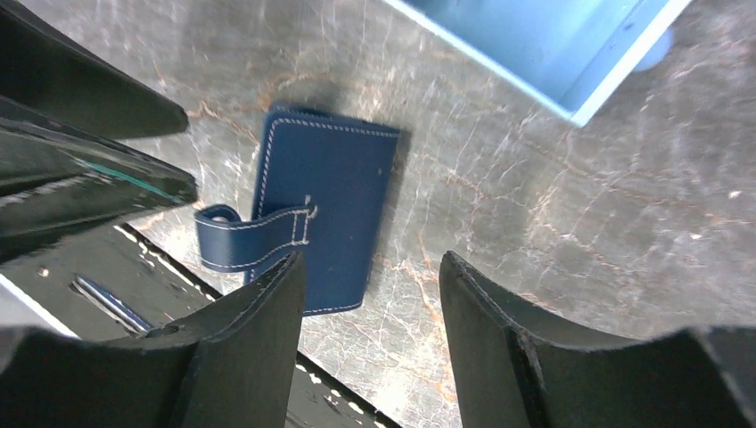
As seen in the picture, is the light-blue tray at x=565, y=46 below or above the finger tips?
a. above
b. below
a. above

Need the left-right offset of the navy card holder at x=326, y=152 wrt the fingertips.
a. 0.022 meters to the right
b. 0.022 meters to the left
b. 0.022 meters to the left

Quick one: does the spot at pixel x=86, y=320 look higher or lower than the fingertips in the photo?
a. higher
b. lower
b. lower

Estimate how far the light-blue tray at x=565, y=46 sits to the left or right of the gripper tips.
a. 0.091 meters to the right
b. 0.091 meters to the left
a. 0.091 meters to the right

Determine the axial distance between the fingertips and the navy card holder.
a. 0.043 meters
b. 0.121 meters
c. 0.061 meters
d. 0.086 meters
c. 0.061 meters

